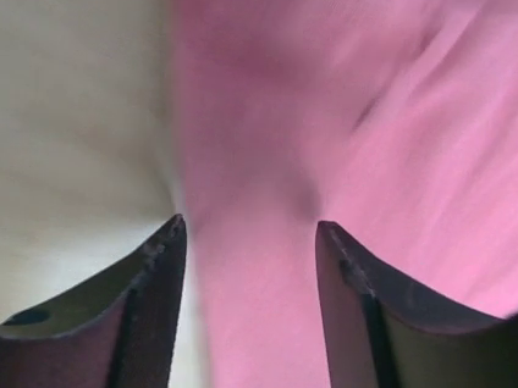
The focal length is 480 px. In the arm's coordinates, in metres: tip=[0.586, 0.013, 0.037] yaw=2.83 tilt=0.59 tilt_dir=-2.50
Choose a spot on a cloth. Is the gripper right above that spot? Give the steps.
Cloth: pixel (398, 75)
Spot straight below the gripper: (237, 207)
Offset right in the picture ~ 0.057 m
Offset up in the picture ~ 0.041 m
Picture right, in the arm's axes = (cos(yaw), sin(yaw)) = (cos(2.83), sin(2.83)) = (-0.952, 0.307)
Picture up, in the arm's axes = (-sin(yaw), cos(yaw)) = (-0.307, -0.952)
Move = offset right * picture right + offset up * picture up = 0.057 * (-0.952, 0.307) + 0.041 * (-0.307, -0.952) = (-0.067, -0.022) m
Target = tip + move = (0.586, 0.013) + (-0.067, -0.022) = (0.519, -0.009) m
Length of the move = sqrt((-0.067)**2 + (-0.022)**2) = 0.071 m
Lined up (within 0.02 m)? 0.071 >= 0.02, so no
